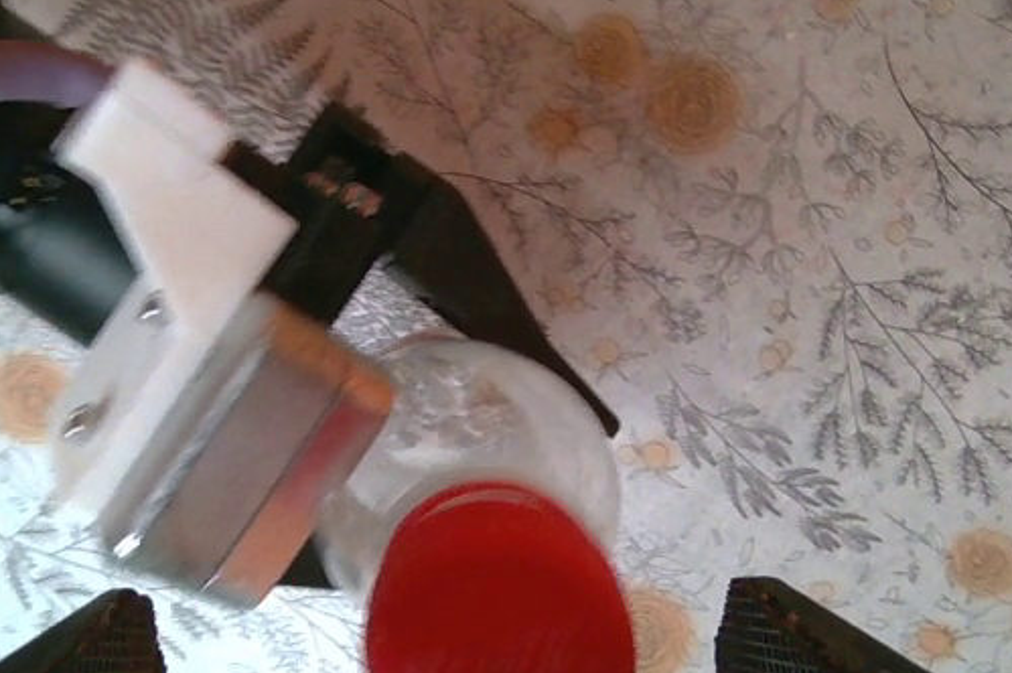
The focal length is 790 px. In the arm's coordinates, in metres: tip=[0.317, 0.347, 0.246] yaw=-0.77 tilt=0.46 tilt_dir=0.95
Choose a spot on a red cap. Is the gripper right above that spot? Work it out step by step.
Red cap: at (499, 635)
Spot straight below the gripper: (441, 622)
Error right in the picture ≈ 0.006 m
Error up in the picture ≈ 0.003 m
Picture right, in the arm's axes = (cos(yaw), sin(yaw)) = (cos(-0.77), sin(-0.77)) = (0.718, -0.696)
Picture up, in the arm's axes = (-sin(yaw), cos(yaw)) = (0.696, 0.718)
Move = error right × picture right + error up × picture up = 0.006 × (0.718, -0.696) + 0.003 × (0.696, 0.718) = (0.006, -0.002) m
Target = tip + move = (0.317, 0.347) + (0.006, -0.002) = (0.323, 0.345) m
Distance to move = √(0.006² + (-0.002)²) = 0.006 m
Lined up (within 0.02 m)? 0.006 < 0.02, so yes
